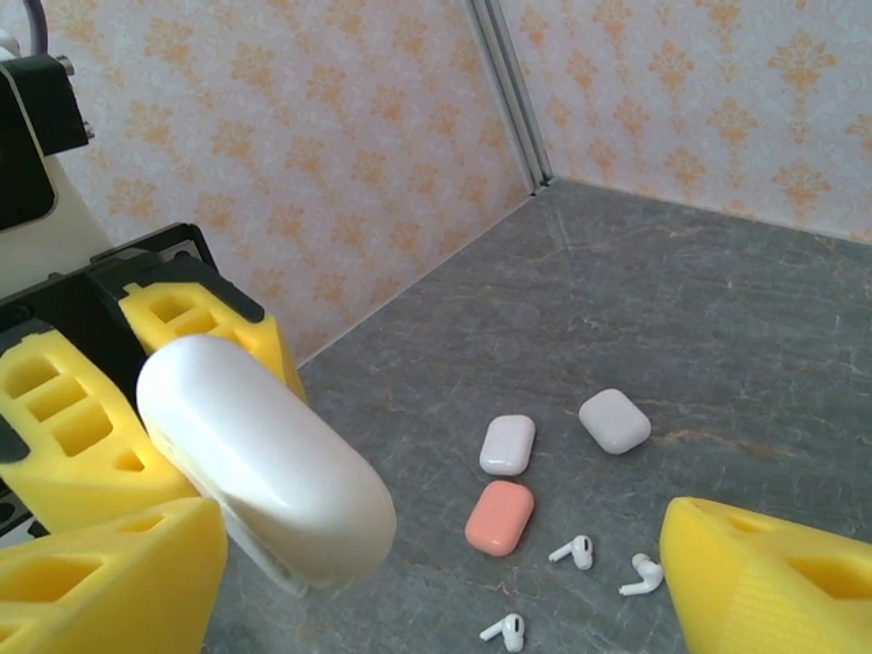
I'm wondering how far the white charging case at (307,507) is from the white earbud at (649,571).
0.334 m
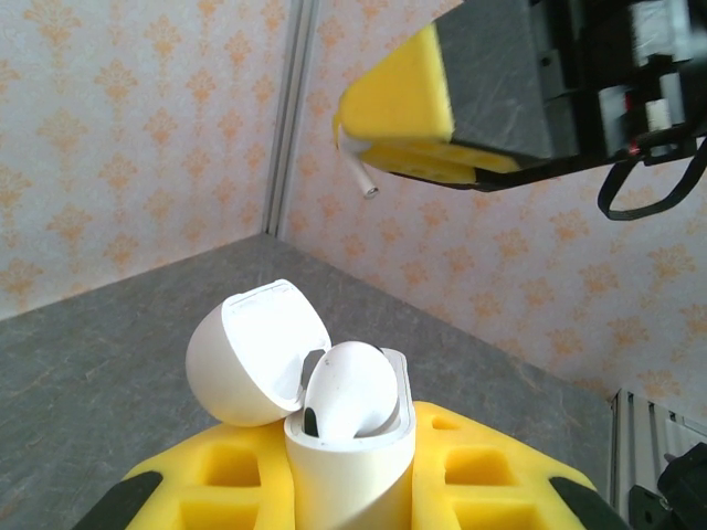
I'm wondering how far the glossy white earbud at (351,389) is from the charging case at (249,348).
0.018 m
